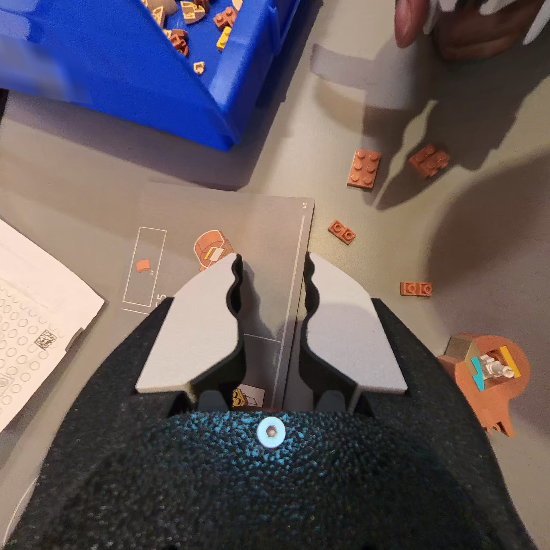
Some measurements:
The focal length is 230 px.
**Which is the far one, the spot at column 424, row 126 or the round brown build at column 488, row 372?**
The spot at column 424, row 126 is deeper.

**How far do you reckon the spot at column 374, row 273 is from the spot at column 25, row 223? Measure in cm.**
Roughly 26.5 cm in a straight line.

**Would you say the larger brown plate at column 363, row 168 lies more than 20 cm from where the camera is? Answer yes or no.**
no

